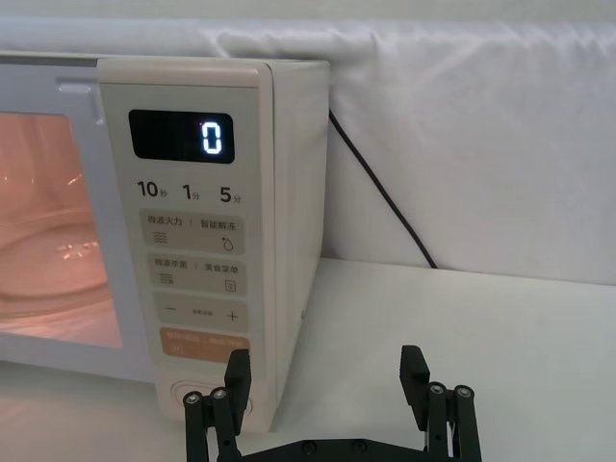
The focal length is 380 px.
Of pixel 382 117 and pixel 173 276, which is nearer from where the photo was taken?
pixel 173 276

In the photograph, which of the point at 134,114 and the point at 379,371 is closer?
the point at 134,114

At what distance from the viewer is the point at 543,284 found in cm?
47.8

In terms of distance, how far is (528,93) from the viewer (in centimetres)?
39.6

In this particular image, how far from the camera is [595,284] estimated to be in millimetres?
478

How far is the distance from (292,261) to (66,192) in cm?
40.7

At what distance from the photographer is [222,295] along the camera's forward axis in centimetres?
21.0

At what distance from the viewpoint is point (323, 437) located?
0.936 feet

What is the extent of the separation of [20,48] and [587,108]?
0.650 m

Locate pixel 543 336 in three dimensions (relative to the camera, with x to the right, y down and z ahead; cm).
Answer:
(24.5, 10.7, 38.9)

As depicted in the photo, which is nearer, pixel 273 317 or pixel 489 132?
pixel 273 317

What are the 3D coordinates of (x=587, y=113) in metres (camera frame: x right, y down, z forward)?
(0.293, -0.126, 0.392)

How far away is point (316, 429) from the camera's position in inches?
11.24

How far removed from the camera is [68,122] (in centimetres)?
18.3

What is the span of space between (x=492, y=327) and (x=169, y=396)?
0.324 m

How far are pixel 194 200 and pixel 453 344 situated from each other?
0.303m

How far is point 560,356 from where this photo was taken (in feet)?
1.189
